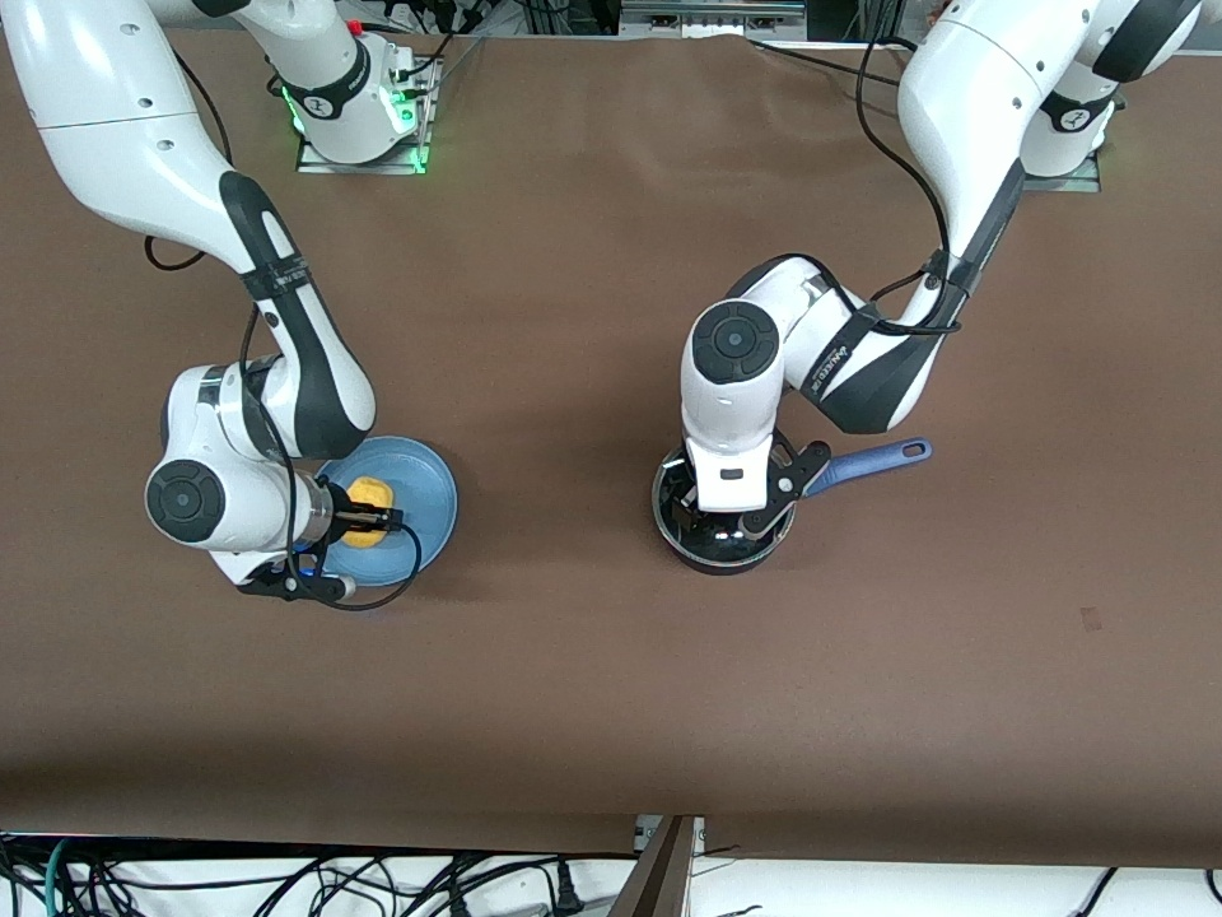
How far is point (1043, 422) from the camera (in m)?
1.13
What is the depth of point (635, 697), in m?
1.01
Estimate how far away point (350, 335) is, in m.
1.17
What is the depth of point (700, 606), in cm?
104.6
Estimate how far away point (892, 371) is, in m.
0.67
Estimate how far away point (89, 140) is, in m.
0.63
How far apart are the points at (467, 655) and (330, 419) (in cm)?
39.8
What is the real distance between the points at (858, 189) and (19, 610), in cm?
126.4
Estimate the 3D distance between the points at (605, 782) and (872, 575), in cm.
41.4
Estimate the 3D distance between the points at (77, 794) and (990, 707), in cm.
109.0
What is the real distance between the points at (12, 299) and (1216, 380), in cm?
170.2
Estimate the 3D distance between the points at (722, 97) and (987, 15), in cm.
71.3
